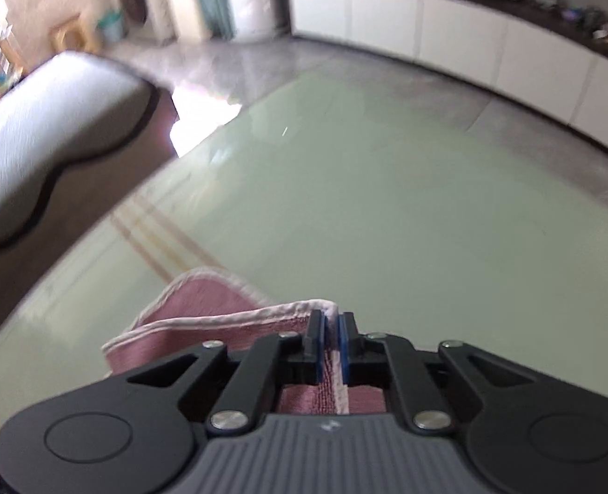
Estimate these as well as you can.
I'm wondering how far the surface at (483, 247) is from the surface at (163, 101). Reply in plain English.
=> A straight line from the surface at (163, 101) to the surface at (483, 247) would be 74.3 cm long.
Compared to the surface at (483, 247), how much farther from the lens is the surface at (102, 151)? Reply in plain English.
=> The depth gap between the surface at (483, 247) and the farther surface at (102, 151) is 36.8 cm.
Given the surface at (596, 175) and the surface at (36, 206), return the one closer to the camera. Reply in plain English.
=> Of the two, the surface at (596, 175) and the surface at (36, 206), the one nearest the camera is the surface at (36, 206).
Is the surface at (578, 358) less than 37 cm from the camera?
=> yes
